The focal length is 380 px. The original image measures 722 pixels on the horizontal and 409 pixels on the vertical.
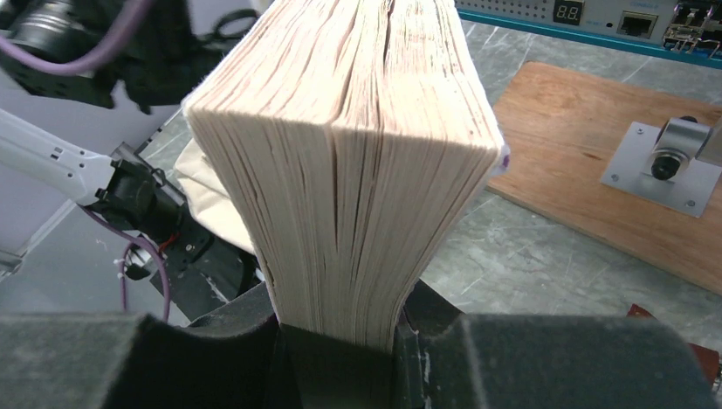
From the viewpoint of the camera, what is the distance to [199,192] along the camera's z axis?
21.69 inches

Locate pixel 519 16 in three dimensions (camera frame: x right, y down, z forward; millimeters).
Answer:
(100, -118, 233)

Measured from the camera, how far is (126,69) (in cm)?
28.5

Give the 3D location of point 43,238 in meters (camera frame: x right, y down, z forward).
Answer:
(-0.631, 0.067, 0.752)

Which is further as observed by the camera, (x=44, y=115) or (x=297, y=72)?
(x=44, y=115)

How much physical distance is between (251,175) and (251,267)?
0.539m

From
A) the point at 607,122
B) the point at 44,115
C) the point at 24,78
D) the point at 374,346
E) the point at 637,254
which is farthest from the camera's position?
the point at 44,115

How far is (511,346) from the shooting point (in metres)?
0.031

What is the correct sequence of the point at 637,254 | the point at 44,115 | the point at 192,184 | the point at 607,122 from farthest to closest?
the point at 44,115 > the point at 192,184 > the point at 607,122 > the point at 637,254

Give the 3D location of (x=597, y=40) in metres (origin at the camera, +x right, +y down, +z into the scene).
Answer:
(0.137, -0.095, 0.214)

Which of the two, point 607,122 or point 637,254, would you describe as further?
point 607,122

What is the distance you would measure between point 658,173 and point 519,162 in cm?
14.7

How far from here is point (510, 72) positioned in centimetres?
58.0

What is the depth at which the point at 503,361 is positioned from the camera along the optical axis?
31mm

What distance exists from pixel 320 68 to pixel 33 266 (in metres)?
0.909

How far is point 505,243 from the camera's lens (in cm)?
46.0

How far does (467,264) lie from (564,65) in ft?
1.116

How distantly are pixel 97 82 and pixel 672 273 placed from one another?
22.03 inches

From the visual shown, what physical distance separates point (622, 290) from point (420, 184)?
443 millimetres

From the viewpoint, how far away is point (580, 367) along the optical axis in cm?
3.0

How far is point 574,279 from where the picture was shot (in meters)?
0.417

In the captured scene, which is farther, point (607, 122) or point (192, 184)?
point (192, 184)

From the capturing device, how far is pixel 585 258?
1.389 ft
